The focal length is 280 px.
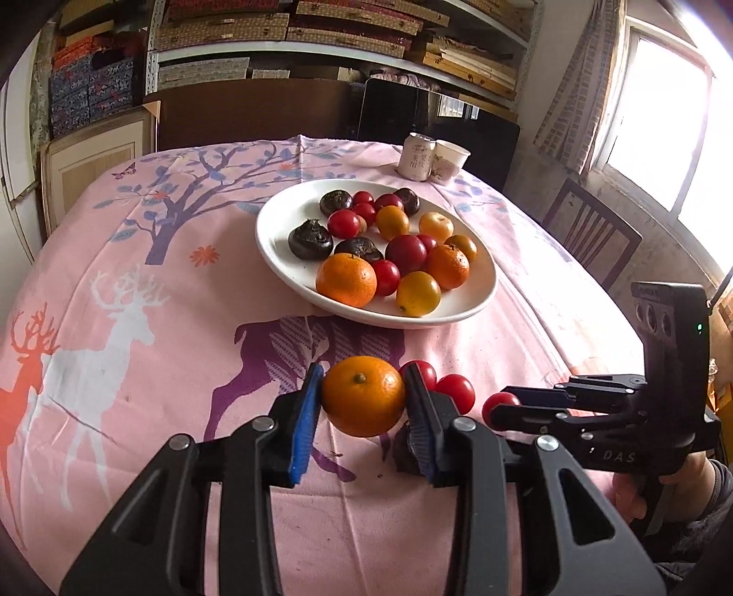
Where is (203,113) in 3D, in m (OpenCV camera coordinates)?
(-0.641, -0.761, 0.813)

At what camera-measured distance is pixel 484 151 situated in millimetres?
1281

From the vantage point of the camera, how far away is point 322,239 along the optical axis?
10.07 inches

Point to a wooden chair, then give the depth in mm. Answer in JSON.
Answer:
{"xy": [596, 239], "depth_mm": 703}

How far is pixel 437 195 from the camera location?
0.482 meters

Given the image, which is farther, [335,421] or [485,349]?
[485,349]

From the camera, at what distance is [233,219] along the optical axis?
11.98 inches

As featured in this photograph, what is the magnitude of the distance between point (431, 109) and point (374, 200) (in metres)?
1.059

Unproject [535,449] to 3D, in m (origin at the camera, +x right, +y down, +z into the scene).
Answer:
(0.051, 0.043, 0.063)

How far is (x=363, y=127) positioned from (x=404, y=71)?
44.1cm

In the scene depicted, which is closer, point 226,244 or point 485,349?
point 485,349

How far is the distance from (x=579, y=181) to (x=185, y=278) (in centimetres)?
167.1

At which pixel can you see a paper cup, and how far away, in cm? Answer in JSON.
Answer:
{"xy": [450, 161], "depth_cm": 49.0}

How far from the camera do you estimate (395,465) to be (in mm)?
158

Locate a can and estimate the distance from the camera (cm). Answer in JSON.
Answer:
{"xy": [416, 156], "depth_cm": 48.3}

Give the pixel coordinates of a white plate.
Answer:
(293, 271)

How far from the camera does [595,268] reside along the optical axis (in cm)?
72.7

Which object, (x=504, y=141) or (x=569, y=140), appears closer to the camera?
(x=569, y=140)

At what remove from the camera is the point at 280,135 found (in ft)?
3.298

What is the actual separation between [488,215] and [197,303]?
1.555 feet

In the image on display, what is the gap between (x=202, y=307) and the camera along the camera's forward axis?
212mm
